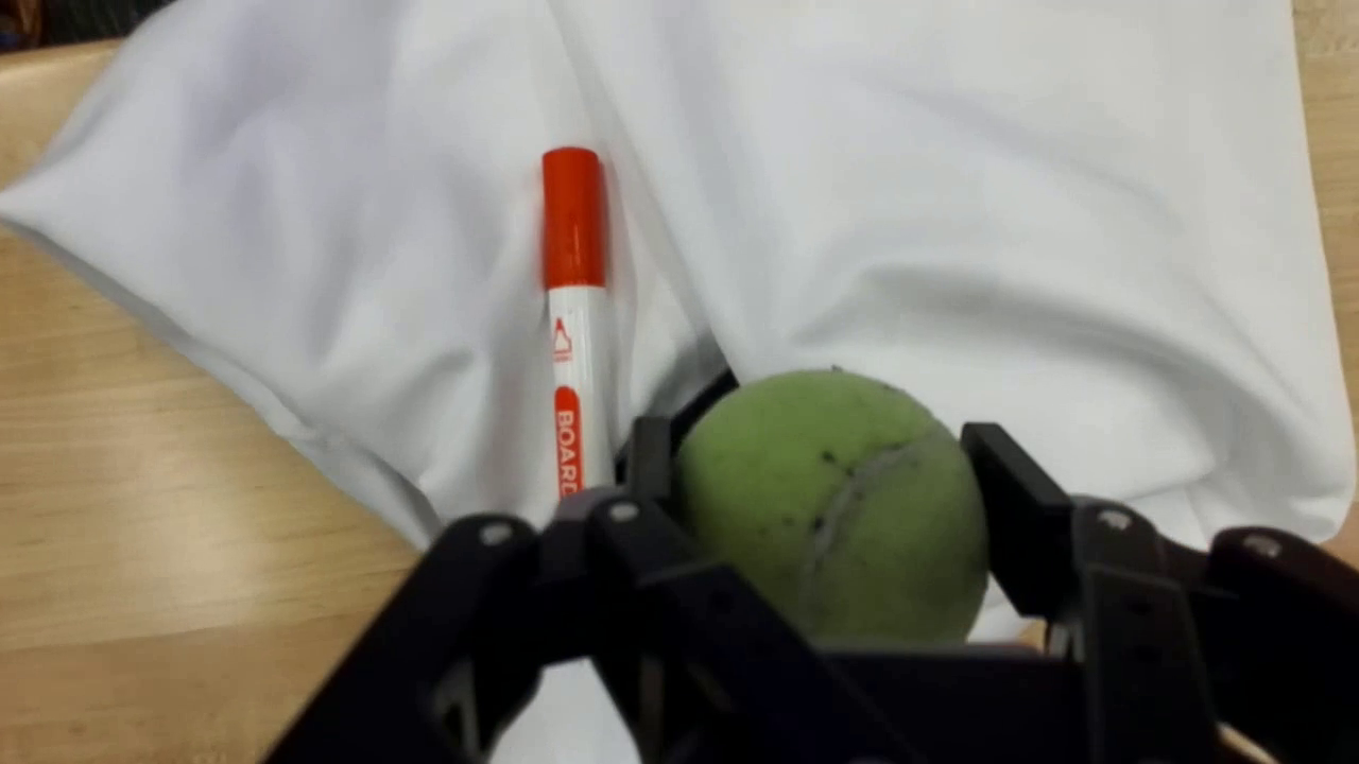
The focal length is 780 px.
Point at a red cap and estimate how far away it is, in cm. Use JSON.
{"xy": [573, 220], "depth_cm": 20.7}
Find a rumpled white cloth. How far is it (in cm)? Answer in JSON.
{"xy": [1010, 213], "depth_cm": 20.0}
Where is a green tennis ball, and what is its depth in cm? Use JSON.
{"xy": [839, 521], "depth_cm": 13.0}
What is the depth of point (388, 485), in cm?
21.2
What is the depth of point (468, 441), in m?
0.201
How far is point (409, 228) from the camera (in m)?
0.203
